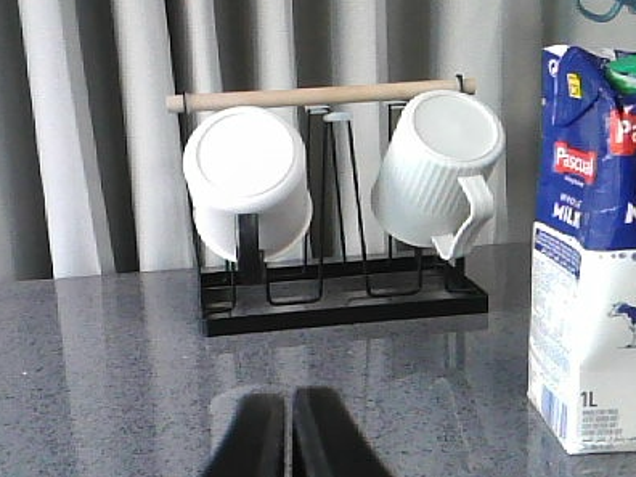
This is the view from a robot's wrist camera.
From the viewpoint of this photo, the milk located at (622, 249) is 37.1 centimetres away.
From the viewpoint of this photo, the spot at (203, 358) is 54.8 centimetres away.
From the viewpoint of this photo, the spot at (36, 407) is 48.4 centimetres away.
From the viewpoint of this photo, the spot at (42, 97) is 72.6 centimetres away.
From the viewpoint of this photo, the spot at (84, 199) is 75.2 centimetres away.
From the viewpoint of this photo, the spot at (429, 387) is 49.2 centimetres away.
